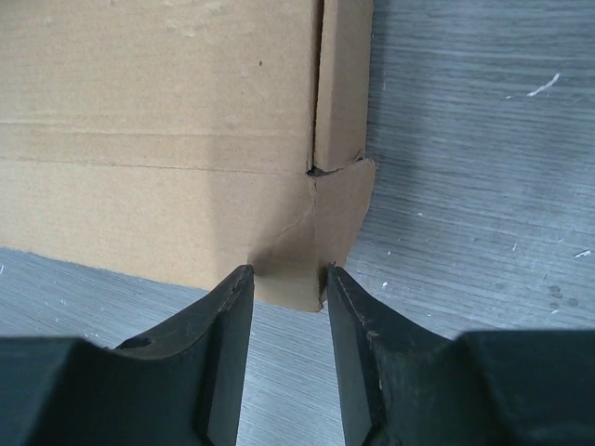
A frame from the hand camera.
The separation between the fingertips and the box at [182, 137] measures 6.8 centimetres.
